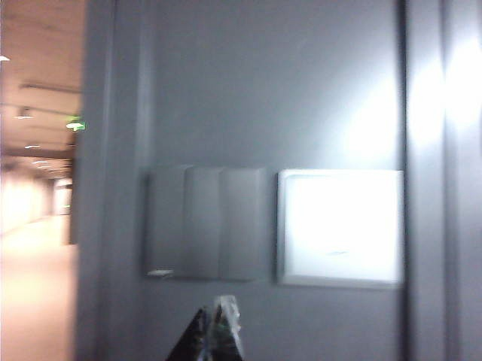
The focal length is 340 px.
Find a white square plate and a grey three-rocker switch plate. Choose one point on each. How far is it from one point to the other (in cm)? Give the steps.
White square plate: at (340, 228), depth ~ 31.0 cm
Grey three-rocker switch plate: at (205, 222), depth ~ 31.2 cm
Offset across the image ~ 12.3 cm
Depth offset = 31.2 - 31.0 = 0.2 cm
Total distance = sqrt(offset across the image**2 + depth offset**2) = sqrt(12.3**2 + 0.2**2) = 12.3 cm
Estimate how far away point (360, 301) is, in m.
0.30
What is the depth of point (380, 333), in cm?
29.8
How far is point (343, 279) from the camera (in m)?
0.31
